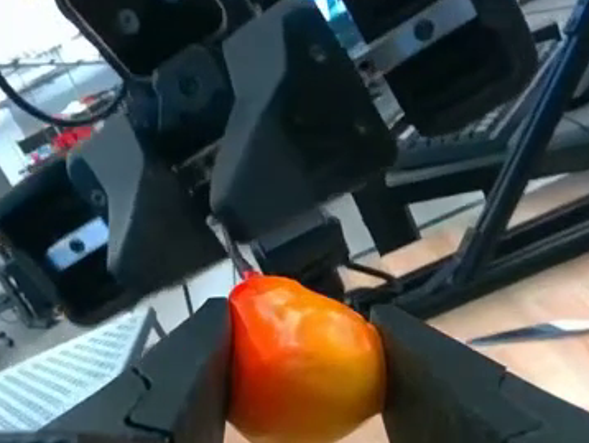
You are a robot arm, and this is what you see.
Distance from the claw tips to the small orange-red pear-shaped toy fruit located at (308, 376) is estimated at 2.2 centimetres.
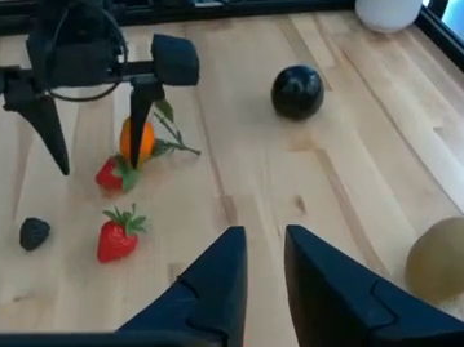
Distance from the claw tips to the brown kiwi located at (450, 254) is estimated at 25.3 centimetres.
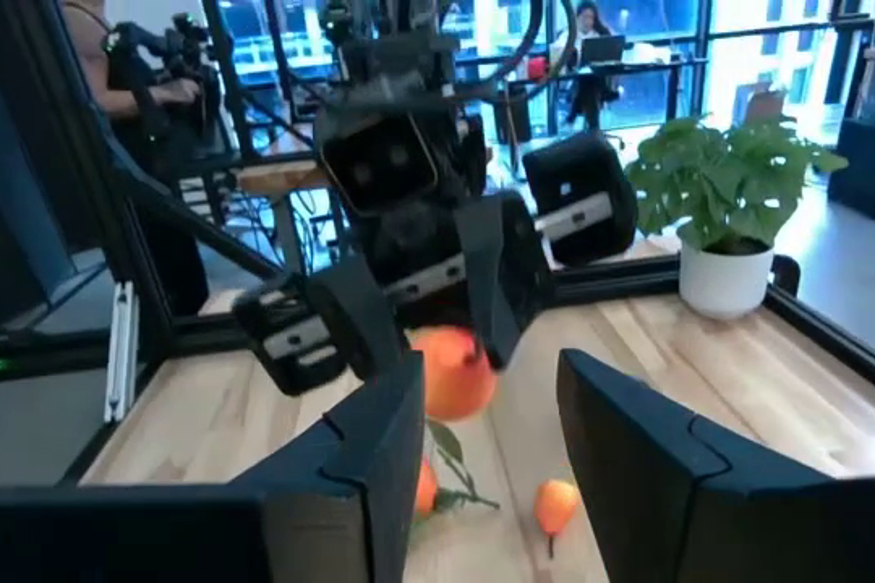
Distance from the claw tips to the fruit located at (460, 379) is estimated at 5.5 centimetres.
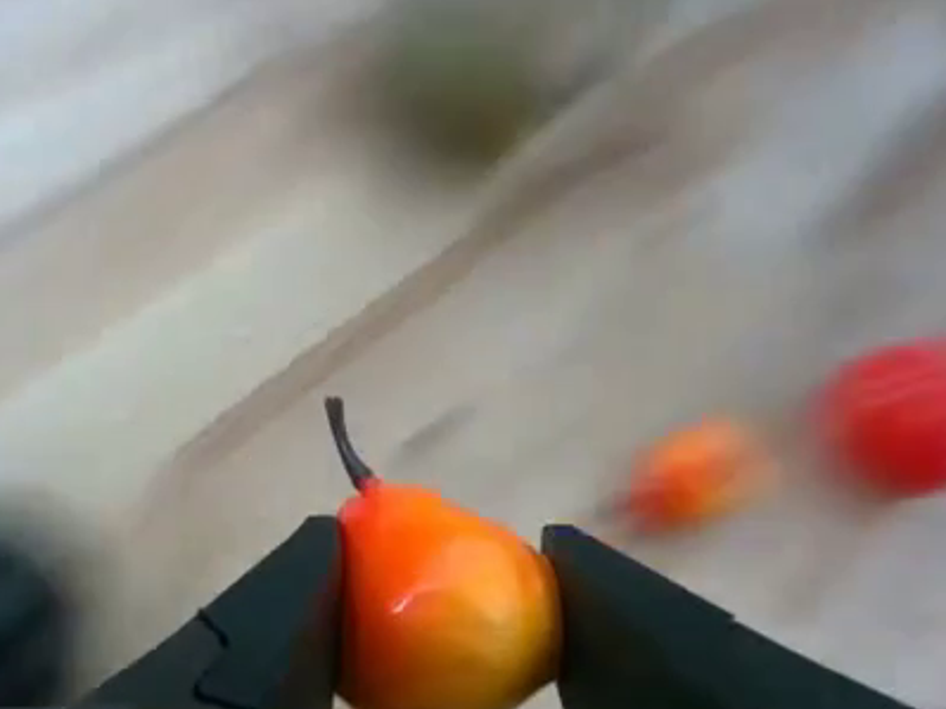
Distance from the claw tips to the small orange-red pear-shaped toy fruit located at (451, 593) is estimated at 2.0 centimetres.
